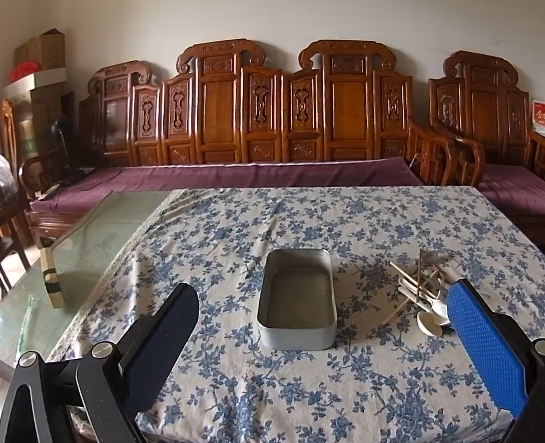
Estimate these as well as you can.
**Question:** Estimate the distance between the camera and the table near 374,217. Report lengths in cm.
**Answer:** 80 cm.

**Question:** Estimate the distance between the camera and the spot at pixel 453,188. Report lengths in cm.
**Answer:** 92 cm.

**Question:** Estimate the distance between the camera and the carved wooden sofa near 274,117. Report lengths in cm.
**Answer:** 157 cm.

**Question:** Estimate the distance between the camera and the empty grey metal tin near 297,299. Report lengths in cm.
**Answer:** 56 cm.

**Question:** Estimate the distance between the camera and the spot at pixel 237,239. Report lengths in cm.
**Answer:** 76 cm.

